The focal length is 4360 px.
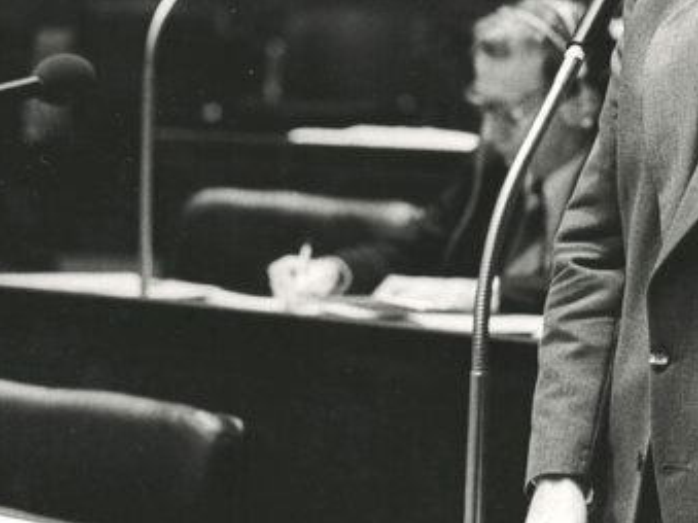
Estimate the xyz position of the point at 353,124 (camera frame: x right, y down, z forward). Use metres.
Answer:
(0.02, -0.51, 16.30)

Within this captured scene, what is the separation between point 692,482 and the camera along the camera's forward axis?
3.72m

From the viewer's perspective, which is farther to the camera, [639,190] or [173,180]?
[173,180]

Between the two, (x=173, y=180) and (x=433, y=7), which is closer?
(x=173, y=180)

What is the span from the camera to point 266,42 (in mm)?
18147

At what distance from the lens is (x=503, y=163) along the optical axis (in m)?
9.16

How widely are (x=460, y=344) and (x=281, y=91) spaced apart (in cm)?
1134

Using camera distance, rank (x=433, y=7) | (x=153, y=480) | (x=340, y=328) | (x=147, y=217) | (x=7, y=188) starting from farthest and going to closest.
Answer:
(x=433, y=7) > (x=7, y=188) > (x=147, y=217) > (x=340, y=328) > (x=153, y=480)

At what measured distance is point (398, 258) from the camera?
9207mm

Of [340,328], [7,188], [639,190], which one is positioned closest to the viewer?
[639,190]

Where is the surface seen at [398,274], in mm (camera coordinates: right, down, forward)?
(103, 28, 9106)

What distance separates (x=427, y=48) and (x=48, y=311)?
382 inches

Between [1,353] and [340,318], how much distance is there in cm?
83

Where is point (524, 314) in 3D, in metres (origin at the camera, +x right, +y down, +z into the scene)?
(0.32, 0.10, 7.97)

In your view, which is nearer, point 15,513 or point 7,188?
point 15,513

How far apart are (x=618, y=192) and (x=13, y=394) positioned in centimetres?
208

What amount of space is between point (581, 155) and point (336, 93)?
30.9ft

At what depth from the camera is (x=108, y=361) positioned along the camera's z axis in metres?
7.39

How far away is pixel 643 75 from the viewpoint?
397 cm

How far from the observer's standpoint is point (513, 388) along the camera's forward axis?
260 inches

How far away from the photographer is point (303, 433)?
276 inches

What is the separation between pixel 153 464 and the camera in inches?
222

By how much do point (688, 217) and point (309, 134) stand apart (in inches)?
337
